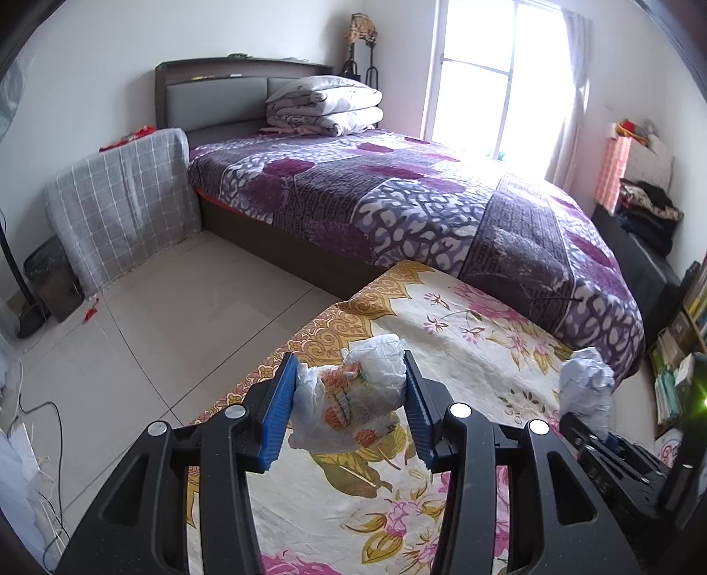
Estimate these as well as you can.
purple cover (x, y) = <420, 199>
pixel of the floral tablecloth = <464, 345>
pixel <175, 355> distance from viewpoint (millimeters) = 636
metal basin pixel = Not in the image.
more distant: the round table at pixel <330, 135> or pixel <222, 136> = Not visible.
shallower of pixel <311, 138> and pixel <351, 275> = pixel <351, 275>
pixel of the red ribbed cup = No red ribbed cup in view.
